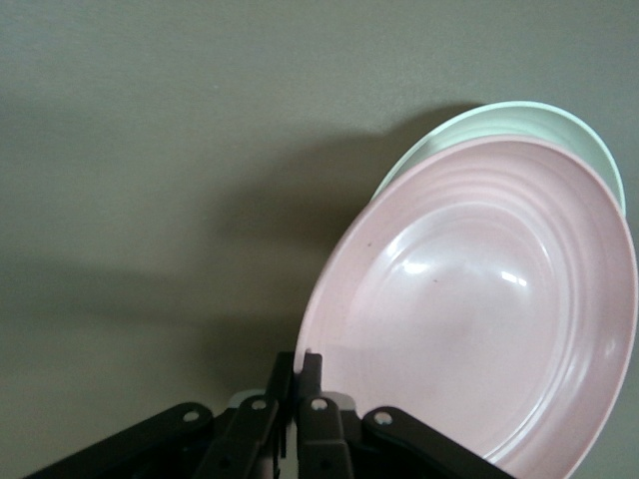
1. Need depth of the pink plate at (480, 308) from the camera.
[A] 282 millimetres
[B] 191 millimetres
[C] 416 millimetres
B
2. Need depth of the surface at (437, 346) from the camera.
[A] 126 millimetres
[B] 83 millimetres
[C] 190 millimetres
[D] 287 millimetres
C
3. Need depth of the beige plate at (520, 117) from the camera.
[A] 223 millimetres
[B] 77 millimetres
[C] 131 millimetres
A
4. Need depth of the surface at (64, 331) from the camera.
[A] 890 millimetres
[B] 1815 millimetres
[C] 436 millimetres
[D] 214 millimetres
D
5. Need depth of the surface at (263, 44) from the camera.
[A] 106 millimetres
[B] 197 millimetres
B
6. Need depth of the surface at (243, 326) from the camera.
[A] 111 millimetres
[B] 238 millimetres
B
